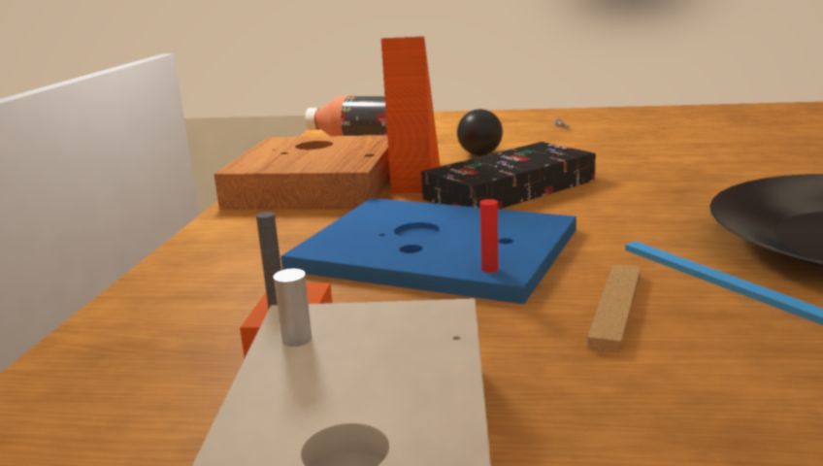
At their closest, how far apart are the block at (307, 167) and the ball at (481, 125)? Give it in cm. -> 8
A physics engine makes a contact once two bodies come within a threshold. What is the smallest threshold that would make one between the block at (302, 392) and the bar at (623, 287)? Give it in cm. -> 7
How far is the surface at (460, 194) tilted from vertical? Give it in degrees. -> 0
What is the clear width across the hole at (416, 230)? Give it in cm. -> 4
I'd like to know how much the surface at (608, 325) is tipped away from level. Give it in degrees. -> 0
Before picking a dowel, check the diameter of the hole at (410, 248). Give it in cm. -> 2
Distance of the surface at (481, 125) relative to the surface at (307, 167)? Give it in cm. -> 24
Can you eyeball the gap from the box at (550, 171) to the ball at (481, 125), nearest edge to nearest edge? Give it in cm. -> 7
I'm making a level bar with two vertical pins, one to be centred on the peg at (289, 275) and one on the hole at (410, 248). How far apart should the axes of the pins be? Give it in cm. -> 22
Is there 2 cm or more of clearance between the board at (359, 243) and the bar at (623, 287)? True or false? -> true
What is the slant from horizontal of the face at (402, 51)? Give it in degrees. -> 90
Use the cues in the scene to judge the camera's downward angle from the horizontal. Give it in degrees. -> 20
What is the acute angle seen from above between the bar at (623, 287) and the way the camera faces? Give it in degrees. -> 22
